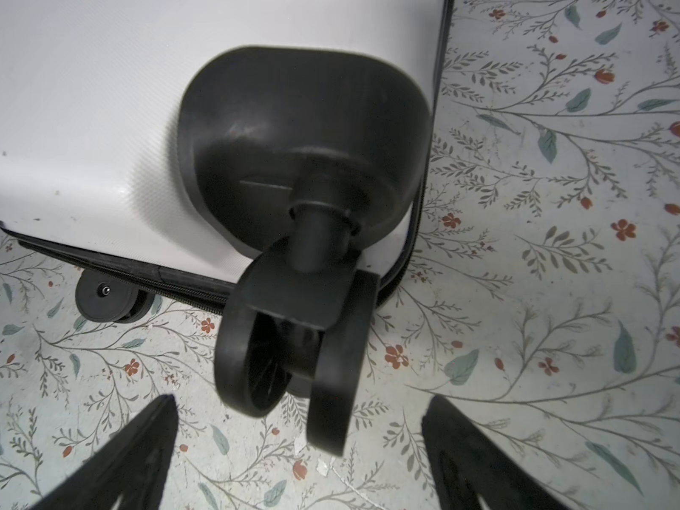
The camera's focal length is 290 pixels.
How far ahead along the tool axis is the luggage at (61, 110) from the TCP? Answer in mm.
45 mm

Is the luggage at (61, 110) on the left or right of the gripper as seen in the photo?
Left

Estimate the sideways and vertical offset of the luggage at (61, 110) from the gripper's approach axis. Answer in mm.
Left: 79 mm, up: 83 mm

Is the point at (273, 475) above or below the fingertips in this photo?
Below

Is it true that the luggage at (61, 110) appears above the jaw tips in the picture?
Yes

